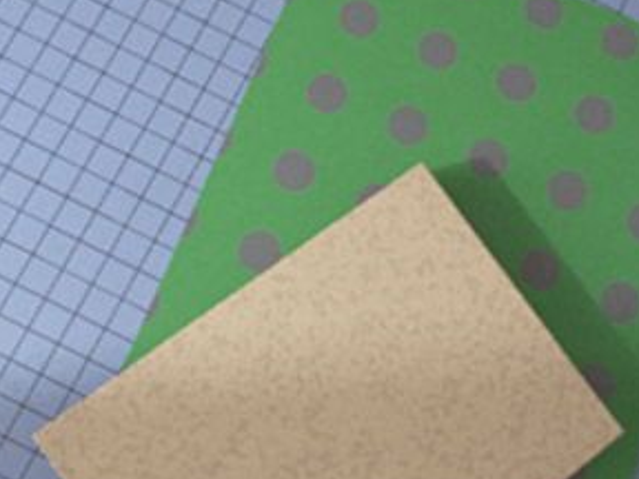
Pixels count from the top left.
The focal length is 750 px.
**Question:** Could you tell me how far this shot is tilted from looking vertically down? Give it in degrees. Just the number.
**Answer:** 10

